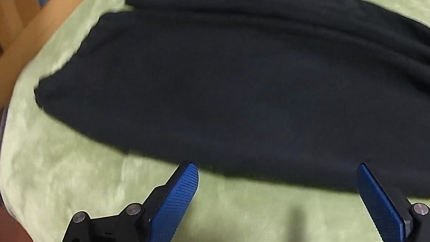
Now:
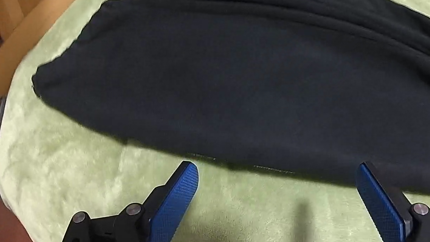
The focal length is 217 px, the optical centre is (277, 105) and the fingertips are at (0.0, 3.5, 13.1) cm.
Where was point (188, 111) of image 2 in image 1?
[186, 122]
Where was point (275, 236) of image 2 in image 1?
[270, 239]
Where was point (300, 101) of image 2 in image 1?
[293, 110]
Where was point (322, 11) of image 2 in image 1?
[315, 21]
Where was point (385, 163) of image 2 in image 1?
[377, 169]
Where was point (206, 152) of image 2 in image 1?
[204, 160]
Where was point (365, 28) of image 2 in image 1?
[358, 37]
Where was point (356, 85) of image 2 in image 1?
[348, 94]
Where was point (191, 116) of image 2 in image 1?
[188, 127]
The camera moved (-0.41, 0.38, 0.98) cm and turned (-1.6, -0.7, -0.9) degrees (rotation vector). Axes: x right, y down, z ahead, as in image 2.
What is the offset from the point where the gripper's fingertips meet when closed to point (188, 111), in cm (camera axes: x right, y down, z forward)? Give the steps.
Same point in image 1: (186, 122)
Lens distortion: small
Corrected for the turn = (186, 122) rotated by (1.6, 0.7, 0.9) degrees = (189, 114)
Parallax in y = 114 - 111 = 3 px, too small to triangulate
Estimated depth ≈ 18.2 cm
Right of the camera ≈ -7.9 cm
Down from the camera ≈ 0.5 cm
From the fingertips = (right, down, depth) - fingertips = (-7.9, 0.5, 18.2) - (0.0, 3.5, 13.1) = (-7.9, -3.0, 5.1) cm
Is that point where the fingertips would close? no
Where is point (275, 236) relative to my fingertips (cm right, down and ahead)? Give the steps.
Same point in image 1: (270, 239)
Lens distortion: too large to triangulate
Estimated depth ≈ 14.7 cm
Right of the camera ≈ -0.2 cm
Down from the camera ≈ 10.1 cm
From the fingertips = (right, down, depth) - fingertips = (-0.2, 10.1, 14.7) - (0.0, 3.5, 13.1) = (-0.2, 6.6, 1.6) cm
Is that point where the fingertips would close? no
